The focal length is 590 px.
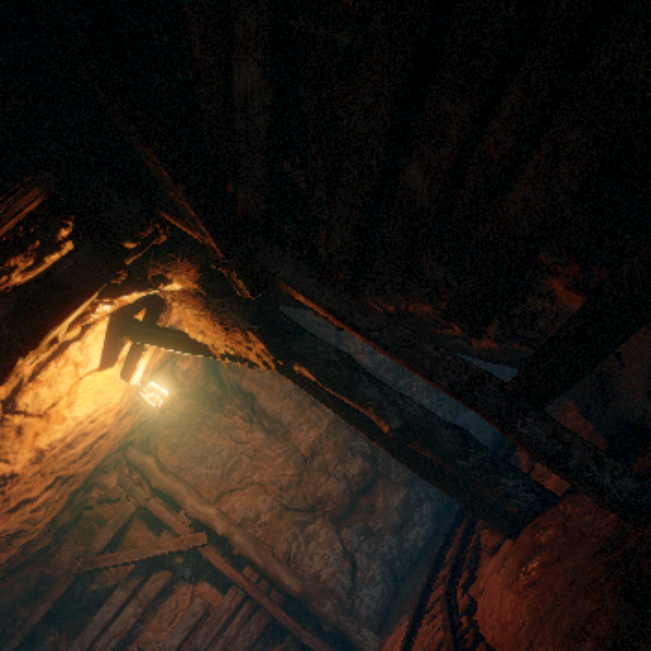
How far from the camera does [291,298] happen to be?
5028 millimetres

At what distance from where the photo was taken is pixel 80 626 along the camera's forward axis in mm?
8357

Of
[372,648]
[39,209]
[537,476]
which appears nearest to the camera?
[39,209]

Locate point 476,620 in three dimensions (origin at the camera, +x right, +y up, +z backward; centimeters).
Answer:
(125, -249, -507)

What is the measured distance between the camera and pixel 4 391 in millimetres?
5267

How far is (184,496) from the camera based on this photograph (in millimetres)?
8638

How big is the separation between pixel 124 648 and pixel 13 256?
21.6 feet

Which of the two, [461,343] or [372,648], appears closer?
[461,343]

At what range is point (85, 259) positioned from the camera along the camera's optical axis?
404 centimetres

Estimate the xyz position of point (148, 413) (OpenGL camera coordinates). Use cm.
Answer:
(-273, -135, -882)

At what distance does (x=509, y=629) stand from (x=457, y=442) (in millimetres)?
1470

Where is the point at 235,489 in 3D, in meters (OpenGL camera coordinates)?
(-1.48, -2.66, -9.43)

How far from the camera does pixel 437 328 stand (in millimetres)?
4611

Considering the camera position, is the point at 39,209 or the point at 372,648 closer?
the point at 39,209

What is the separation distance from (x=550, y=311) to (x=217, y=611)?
6543 millimetres

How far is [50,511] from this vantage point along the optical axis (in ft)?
24.8

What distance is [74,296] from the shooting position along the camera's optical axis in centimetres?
399

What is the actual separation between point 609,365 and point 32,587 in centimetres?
851

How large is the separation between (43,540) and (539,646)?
694 centimetres

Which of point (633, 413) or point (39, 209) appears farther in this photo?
point (633, 413)

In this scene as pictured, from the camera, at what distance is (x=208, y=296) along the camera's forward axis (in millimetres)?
4960

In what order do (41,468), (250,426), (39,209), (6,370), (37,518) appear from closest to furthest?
(6,370)
(39,209)
(41,468)
(37,518)
(250,426)

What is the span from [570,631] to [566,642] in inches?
2.2
